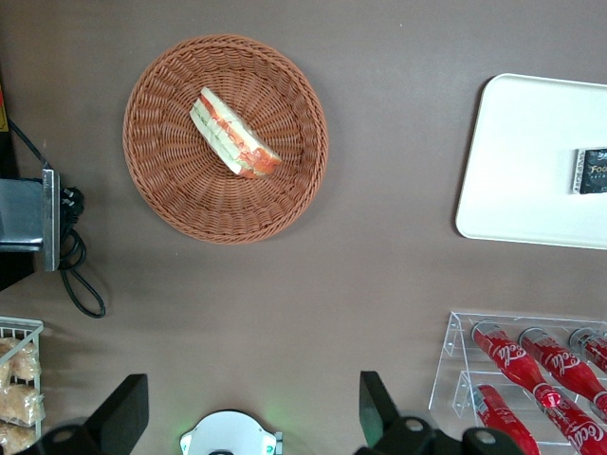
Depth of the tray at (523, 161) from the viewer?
61 centimetres
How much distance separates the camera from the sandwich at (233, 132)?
52 centimetres
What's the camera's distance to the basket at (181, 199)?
56 centimetres
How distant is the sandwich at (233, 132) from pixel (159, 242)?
23 centimetres
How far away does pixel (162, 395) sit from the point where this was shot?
68 centimetres
